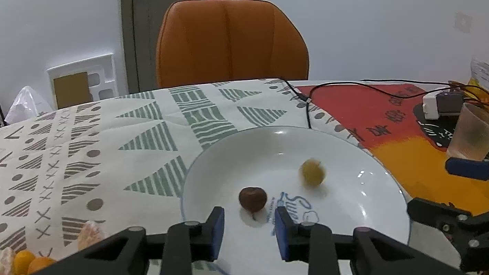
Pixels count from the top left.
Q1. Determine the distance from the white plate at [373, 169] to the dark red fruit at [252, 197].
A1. 0.135 m

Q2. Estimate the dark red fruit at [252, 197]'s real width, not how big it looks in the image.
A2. 0.026 m

